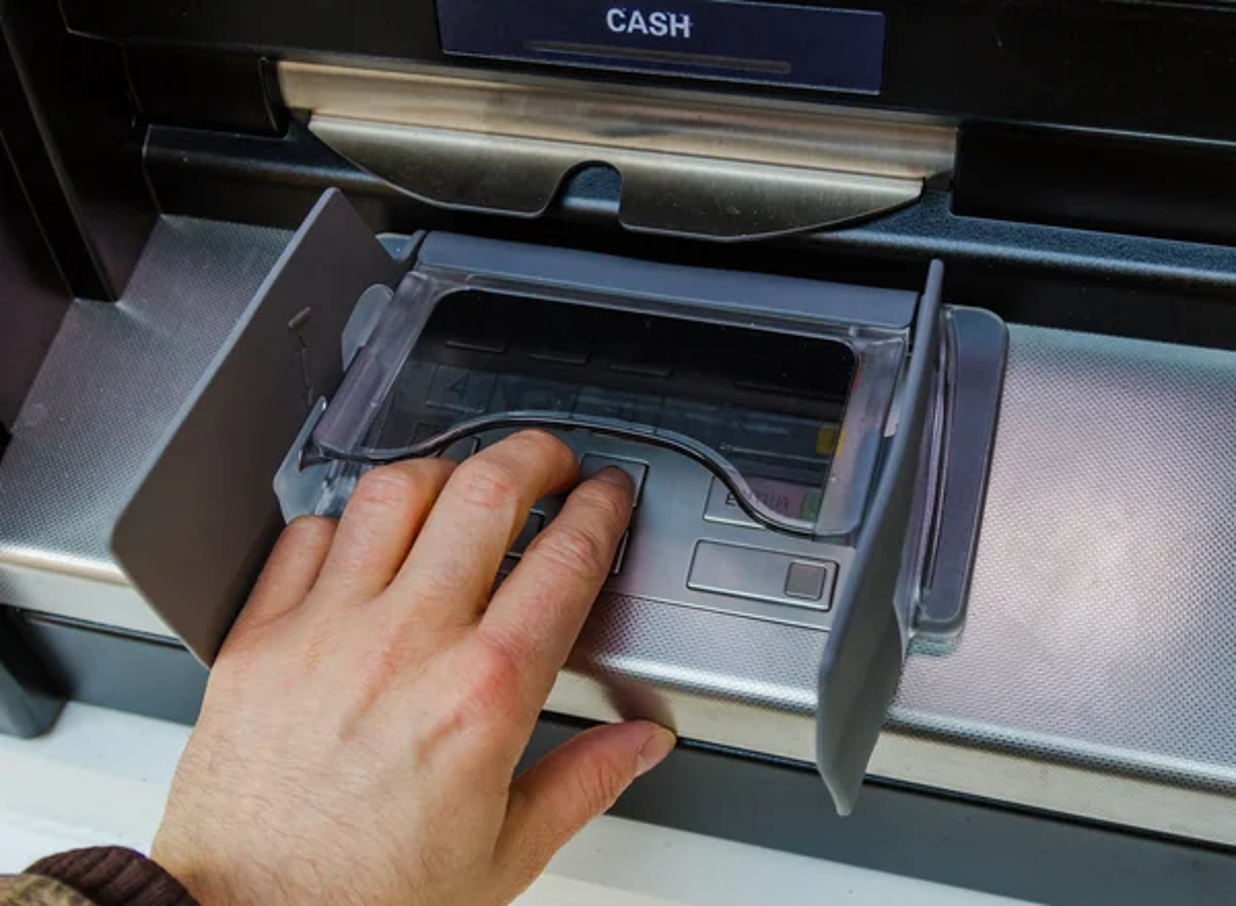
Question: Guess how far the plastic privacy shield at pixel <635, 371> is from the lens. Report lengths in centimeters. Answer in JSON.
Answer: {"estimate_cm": 54.3}

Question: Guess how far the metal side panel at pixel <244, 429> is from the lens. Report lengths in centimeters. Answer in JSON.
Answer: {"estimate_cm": 50.7}

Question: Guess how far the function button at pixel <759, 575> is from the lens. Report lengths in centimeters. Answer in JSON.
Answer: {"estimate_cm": 50.4}

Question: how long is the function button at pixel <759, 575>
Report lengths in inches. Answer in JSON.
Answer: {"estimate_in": 1.4}

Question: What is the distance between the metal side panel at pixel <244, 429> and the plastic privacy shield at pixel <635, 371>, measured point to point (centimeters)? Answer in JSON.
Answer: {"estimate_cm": 10.3}

